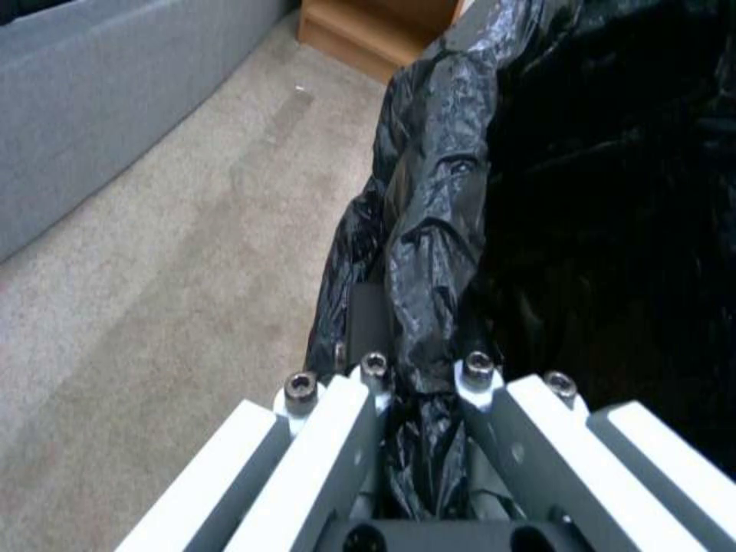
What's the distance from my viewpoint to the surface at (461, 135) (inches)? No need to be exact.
It's roughly 5 inches from the lens.

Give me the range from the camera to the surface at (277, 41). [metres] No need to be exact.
Depth: 0.99 metres.

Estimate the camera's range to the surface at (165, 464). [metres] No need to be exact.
It's roughly 0.39 metres from the lens.

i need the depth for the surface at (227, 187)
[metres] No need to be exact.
The surface at (227, 187) sits about 0.64 metres away.

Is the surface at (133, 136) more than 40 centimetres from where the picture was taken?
Yes.

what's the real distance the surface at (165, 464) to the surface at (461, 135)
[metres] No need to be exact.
About 0.41 metres.

